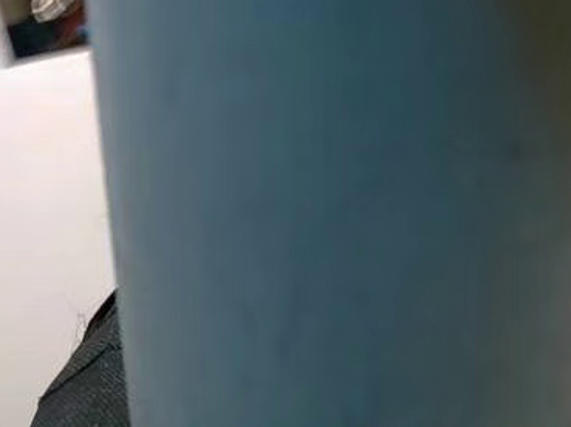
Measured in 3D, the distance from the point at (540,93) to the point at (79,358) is 6 centimetres.
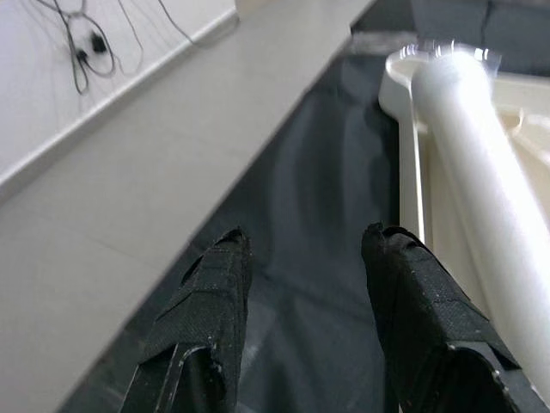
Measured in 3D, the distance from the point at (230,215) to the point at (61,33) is 122 centimetres.
